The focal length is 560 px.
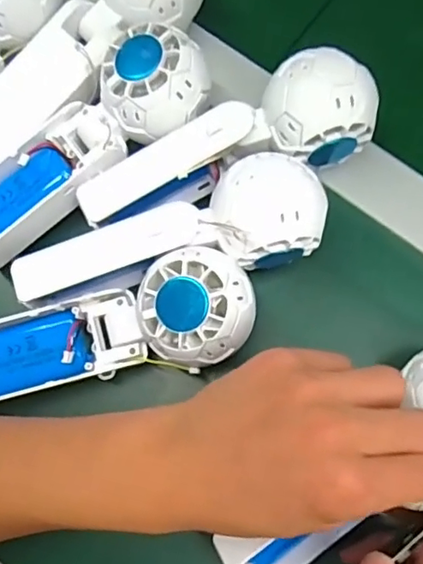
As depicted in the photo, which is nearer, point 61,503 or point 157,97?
point 61,503

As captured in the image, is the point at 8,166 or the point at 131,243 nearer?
the point at 131,243

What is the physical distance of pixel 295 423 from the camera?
0.217 m

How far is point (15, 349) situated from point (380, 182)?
24.1cm

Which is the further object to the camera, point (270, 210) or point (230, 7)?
point (230, 7)

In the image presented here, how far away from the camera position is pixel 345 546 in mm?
300

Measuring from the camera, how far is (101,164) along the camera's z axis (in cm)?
32.8

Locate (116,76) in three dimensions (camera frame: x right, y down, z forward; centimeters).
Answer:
(-5.3, -11.3, 32.1)

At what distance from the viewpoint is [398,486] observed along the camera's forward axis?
22.0 cm

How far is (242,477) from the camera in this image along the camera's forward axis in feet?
0.748

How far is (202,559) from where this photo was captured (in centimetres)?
30.8

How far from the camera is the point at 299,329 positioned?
1.123 feet

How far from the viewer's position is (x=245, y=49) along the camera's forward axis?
0.388 meters

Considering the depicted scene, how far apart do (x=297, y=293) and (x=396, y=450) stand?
136mm

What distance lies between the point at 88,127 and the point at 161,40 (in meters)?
0.066

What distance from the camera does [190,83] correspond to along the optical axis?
0.320 m

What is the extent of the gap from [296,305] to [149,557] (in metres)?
0.170

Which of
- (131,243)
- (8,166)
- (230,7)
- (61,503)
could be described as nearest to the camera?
(61,503)

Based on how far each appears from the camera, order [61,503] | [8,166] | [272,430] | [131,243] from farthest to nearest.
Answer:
[8,166] > [131,243] > [61,503] > [272,430]

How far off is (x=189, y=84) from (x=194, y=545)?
25.7 centimetres

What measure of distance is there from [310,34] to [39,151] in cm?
20.0

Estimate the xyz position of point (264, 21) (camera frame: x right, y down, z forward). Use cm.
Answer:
(3.5, -17.4, 39.5)

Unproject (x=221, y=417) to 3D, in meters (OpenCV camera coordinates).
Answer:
(0.004, 0.059, 0.243)
